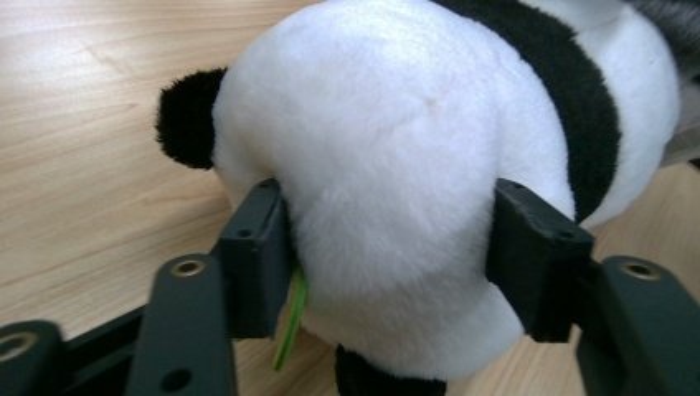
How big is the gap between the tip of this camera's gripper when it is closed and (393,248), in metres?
0.031

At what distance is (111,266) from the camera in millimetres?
136

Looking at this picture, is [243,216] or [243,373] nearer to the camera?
[243,216]

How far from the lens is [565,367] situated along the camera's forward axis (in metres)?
0.184

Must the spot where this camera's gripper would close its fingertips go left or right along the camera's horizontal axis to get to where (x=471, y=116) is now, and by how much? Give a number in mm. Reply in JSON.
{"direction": "right", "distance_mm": 19}

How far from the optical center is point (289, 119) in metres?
0.085

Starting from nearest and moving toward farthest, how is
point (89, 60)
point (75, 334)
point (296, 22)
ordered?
point (296, 22) → point (75, 334) → point (89, 60)

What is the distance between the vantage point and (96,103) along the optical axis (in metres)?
0.178

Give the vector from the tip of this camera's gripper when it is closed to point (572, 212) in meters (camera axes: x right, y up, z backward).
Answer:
(0.060, -0.002, -0.001)

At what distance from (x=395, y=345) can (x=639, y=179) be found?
0.422 ft

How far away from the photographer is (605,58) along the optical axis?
129 mm

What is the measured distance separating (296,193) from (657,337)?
71mm

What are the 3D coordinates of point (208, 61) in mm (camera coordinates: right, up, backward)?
(-90, 87, -226)

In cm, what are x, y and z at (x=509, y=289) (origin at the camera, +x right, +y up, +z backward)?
(3.6, -2.0, -8.0)

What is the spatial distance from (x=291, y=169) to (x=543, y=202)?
0.059 meters

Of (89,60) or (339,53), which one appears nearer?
(339,53)

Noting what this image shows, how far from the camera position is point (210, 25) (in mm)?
250

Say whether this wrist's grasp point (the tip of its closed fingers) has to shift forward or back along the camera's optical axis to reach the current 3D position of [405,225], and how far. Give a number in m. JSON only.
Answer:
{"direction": "back", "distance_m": 0.030}

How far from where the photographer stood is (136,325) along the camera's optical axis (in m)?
0.068

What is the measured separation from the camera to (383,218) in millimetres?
81

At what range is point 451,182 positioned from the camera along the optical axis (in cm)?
8.2

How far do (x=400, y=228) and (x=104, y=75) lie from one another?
0.193 metres

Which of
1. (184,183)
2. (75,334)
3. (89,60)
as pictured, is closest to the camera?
(75,334)

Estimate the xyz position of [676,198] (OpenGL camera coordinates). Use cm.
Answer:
(32.6, -0.1, -35.6)

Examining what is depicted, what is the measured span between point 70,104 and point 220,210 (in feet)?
0.298

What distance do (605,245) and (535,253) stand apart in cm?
24.5

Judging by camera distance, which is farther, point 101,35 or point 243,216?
point 101,35
